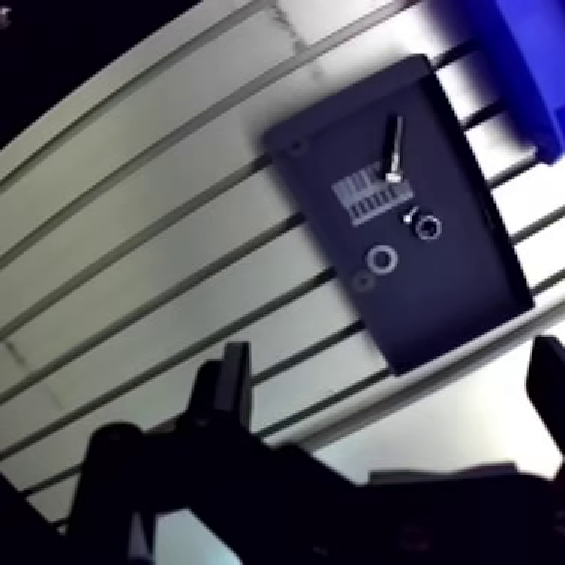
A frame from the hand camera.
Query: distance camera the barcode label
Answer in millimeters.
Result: ~414 mm.
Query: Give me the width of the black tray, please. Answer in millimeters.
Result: ~130 mm.
